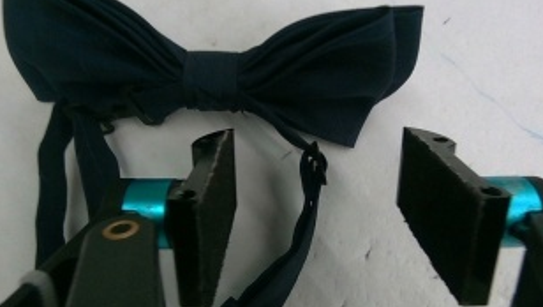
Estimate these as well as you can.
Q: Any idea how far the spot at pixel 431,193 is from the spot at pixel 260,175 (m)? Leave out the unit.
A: 0.061
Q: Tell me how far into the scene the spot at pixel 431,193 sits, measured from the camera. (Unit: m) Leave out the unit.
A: 0.083
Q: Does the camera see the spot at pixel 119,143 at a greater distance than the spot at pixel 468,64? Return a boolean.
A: False
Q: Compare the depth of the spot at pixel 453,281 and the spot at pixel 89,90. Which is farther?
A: spot at pixel 89,90
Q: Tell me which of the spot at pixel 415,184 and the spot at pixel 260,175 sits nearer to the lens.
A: spot at pixel 415,184
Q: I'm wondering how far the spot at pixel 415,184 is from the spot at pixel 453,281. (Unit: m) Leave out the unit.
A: 0.024
